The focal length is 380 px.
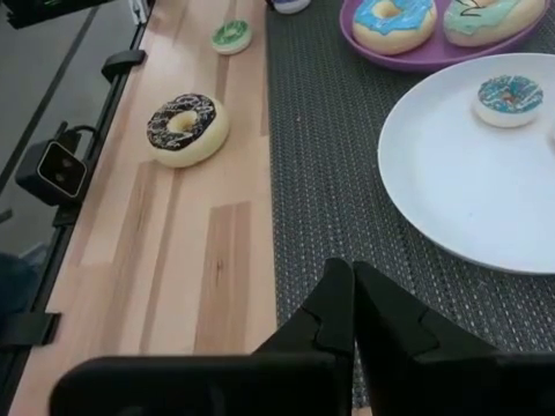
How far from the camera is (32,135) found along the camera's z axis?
2.214 meters

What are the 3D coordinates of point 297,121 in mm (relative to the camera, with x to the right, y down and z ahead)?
(20, -83, 365)

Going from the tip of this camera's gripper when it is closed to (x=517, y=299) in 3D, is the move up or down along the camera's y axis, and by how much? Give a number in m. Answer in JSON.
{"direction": "down", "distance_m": 0.036}

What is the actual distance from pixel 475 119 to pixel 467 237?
0.109 m

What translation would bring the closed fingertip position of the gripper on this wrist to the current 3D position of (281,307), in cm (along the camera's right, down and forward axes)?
(-1.8, 5.0, 15.8)

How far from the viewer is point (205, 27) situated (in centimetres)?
53.0

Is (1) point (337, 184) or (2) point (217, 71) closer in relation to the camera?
(1) point (337, 184)

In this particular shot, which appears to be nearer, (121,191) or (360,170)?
(360,170)

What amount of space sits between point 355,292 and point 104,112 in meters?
0.475

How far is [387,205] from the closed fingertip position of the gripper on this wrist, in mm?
188

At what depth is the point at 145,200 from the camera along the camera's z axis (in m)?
0.371

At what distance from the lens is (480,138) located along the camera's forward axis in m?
0.281

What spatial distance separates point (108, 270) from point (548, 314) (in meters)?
0.330

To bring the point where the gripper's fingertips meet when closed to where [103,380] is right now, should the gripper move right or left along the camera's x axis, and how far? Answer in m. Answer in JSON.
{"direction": "left", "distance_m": 0.038}

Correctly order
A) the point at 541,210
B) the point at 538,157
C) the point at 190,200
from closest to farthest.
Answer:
1. the point at 541,210
2. the point at 538,157
3. the point at 190,200

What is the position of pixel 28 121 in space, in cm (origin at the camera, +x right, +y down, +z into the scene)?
(-141.3, -49.1, 230.2)

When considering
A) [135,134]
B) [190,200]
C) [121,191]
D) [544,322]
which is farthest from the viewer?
[135,134]

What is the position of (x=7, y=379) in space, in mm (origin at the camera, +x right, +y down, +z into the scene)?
(-204, 131, 305)

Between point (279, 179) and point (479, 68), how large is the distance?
0.634ft

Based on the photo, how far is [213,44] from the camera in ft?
1.540

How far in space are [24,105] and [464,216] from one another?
2784mm

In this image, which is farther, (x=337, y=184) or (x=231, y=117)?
(x=231, y=117)

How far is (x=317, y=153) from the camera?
33.4cm

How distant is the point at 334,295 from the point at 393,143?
0.235 metres

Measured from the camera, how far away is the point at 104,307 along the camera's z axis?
315 mm

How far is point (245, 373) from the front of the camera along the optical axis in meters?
0.036

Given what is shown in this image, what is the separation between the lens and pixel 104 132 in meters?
0.458
